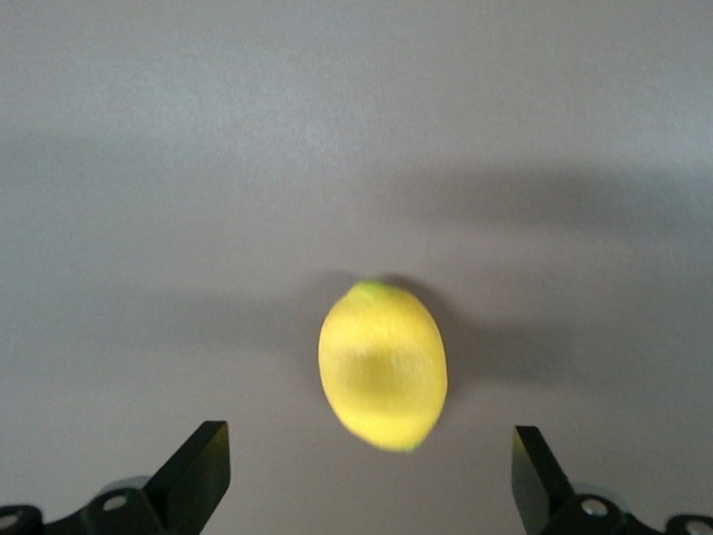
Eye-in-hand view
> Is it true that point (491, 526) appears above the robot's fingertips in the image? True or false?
False.
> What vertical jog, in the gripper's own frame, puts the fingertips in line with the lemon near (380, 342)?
Move 21 millimeters up.
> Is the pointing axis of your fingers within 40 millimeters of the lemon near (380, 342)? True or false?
True.
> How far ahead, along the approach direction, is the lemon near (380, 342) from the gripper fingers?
Looks like 63 millimeters.
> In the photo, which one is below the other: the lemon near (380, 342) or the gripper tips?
In the photo, the gripper tips are below the lemon near (380, 342).
